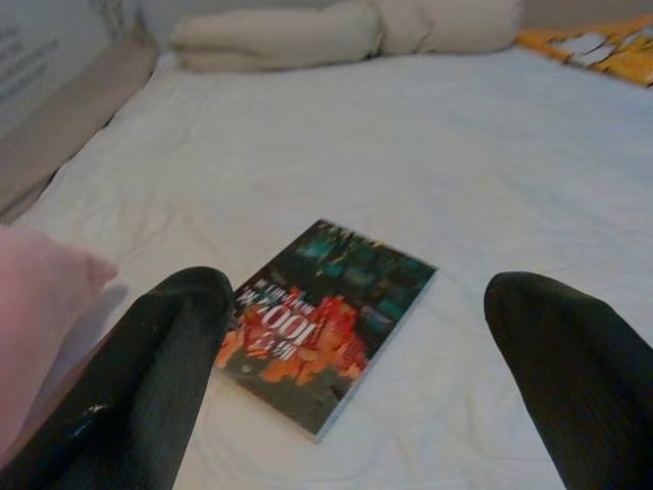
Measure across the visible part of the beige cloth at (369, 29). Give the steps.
True span ≈ 82.8 cm
Edge pixels: (174, 46), (520, 17)
Span in pixels = √((520 − 174)² + (46 − 17)²) = 347 px
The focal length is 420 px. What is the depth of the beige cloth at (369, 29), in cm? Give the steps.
Distance from the camera = focal length × true span / span in pixels = 420 × 82.8 / 347 = 100.2 cm
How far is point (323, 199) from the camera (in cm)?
54.4
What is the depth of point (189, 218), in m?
0.53
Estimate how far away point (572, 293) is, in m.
0.08
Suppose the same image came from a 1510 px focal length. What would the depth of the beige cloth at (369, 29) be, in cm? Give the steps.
Distance from the camera = focal length × true span / span in pixels = 1510 × 82.8 / 347 = 360.3 cm
